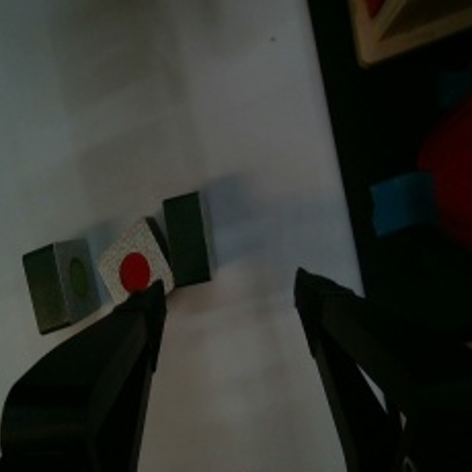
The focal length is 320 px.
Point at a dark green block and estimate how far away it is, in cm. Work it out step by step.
Position in the image: (187, 216)
Edge pixels: (170, 242), (208, 236)
Apparent span = √((208 − 170)² + (242 − 236)²) = 38 px
Physical span ≈ 2.2 cm
Distance = focal length × physical span / apparent span = 320 × 2.2 / 38 = 18.5 cm
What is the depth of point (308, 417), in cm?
21.4
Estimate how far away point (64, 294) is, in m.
0.188
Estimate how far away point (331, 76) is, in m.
0.199
